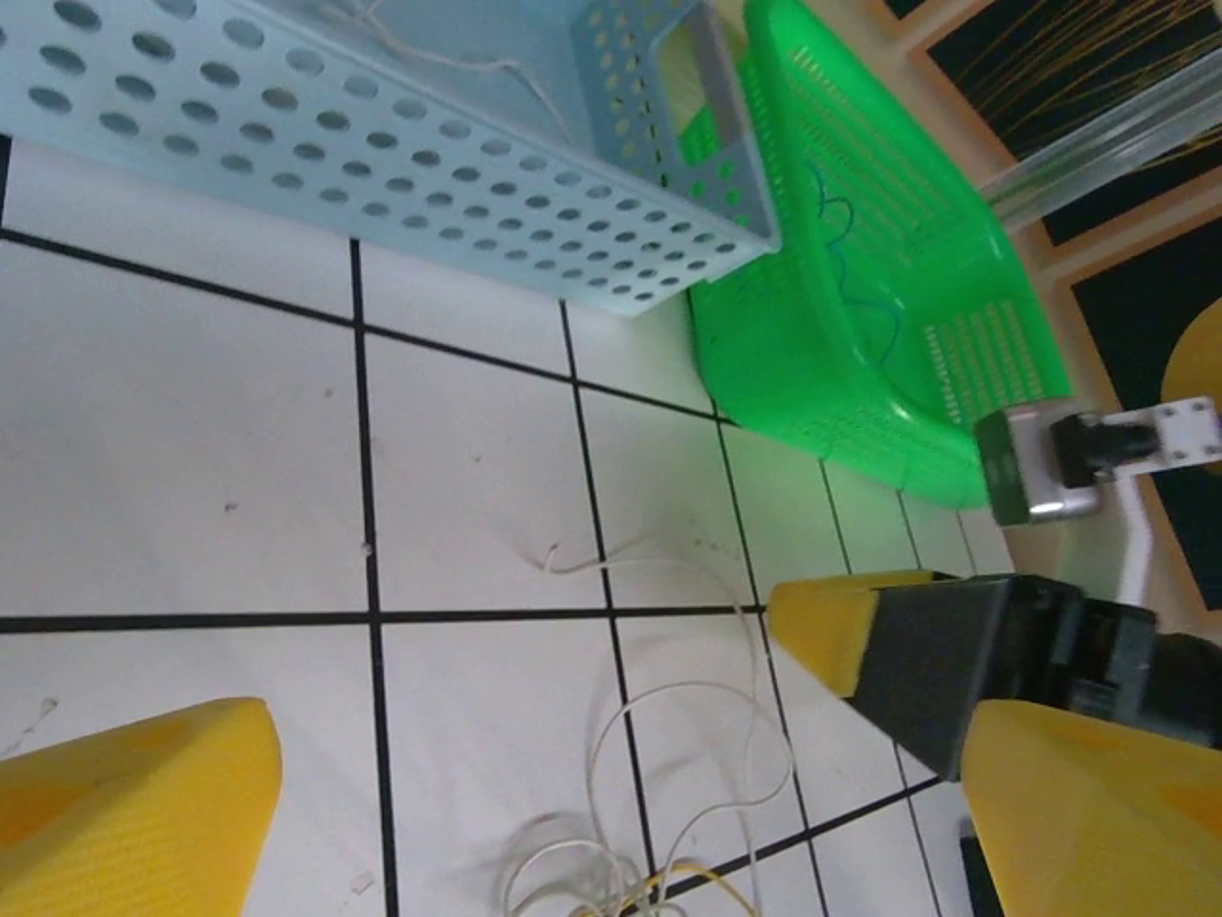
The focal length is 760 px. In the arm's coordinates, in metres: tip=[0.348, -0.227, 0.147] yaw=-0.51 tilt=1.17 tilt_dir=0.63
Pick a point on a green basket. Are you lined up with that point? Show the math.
Green basket: pixel (860, 344)
Going straight down, the gripper lands at: (210, 812)
Gap right in the picture ≈ 0.173 m
Gap up in the picture ≈ 0.180 m
Picture right, in the arm's axes = (cos(yaw), sin(yaw)) = (cos(-0.51), sin(-0.51)) = (0.873, -0.488)
Picture up, in the arm's axes = (-sin(yaw), cos(yaw)) = (0.488, 0.873)
Move = gap right × picture right + gap up × picture up = 0.173 × (0.873, -0.488) + 0.180 × (0.488, 0.873) = (0.239, 0.073) m
Target = tip + move = (0.348, -0.227) + (0.239, 0.073) = (0.587, -0.154) m
Length of the move = √(0.239² + 0.073²) = 0.250 m
Lined up (within 0.02 m)? 0.250 ≥ 0.02, so no
